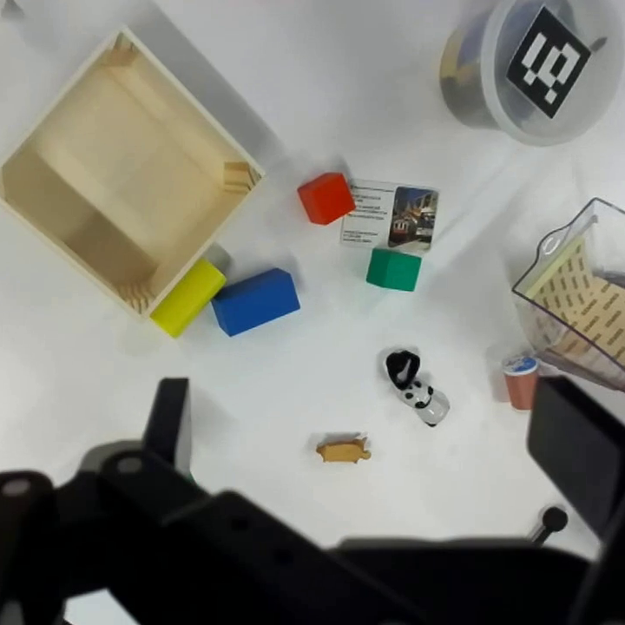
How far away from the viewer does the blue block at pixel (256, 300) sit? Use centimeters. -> 48
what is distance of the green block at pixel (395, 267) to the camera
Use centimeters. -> 50
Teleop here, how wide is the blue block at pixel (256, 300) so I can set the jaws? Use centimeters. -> 4
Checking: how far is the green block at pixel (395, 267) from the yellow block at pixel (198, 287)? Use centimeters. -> 16
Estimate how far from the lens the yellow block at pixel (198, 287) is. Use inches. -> 18
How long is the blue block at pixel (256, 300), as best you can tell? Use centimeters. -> 6
